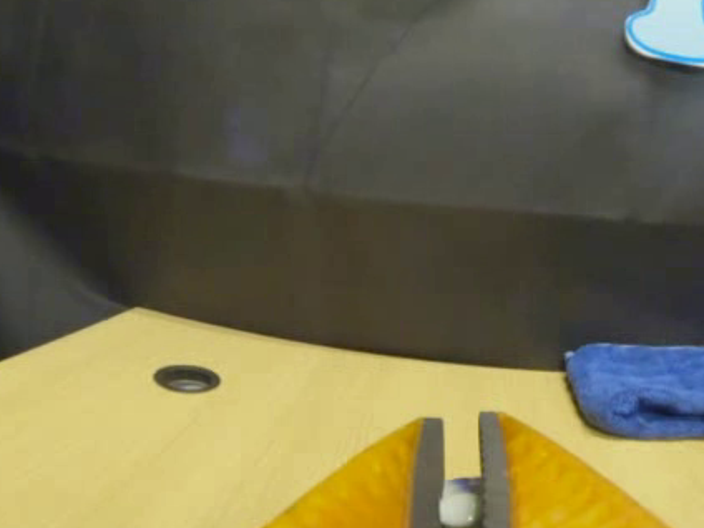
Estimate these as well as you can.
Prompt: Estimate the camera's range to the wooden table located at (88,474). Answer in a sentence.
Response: I'd estimate 0.265 m.

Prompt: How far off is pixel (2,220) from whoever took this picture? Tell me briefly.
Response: 0.558 m.

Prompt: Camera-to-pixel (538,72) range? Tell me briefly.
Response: Roughly 0.468 m from the viewpoint.

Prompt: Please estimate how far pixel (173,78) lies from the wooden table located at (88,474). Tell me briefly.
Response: 0.436 m or so.

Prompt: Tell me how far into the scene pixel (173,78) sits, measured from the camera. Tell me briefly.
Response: Depth: 0.513 m.

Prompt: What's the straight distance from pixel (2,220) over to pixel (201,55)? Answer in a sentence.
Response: That's roughly 0.342 m.

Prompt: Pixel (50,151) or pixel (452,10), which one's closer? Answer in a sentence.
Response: Pixel (452,10) is nearer the lens.

